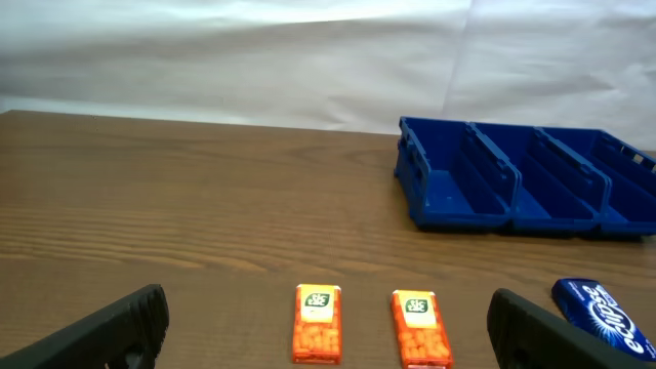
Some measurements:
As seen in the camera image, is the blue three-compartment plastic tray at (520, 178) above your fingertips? yes
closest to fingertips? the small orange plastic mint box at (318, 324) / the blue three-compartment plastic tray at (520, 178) small orange plastic mint box
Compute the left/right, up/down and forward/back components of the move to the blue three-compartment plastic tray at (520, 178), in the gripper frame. right 19.4 cm, down 7.5 cm, forward 25.7 cm
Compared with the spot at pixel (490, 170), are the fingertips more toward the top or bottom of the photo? bottom
